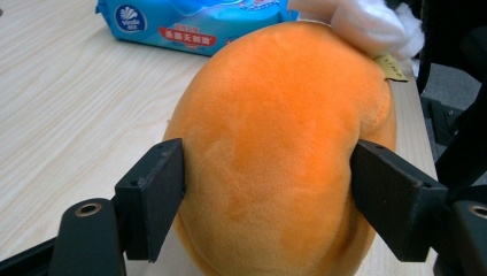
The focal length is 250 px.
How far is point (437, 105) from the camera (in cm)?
127.0
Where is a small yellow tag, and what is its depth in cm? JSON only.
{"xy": [392, 67], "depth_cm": 9.5}
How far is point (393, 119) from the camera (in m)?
0.10
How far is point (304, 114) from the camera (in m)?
0.08
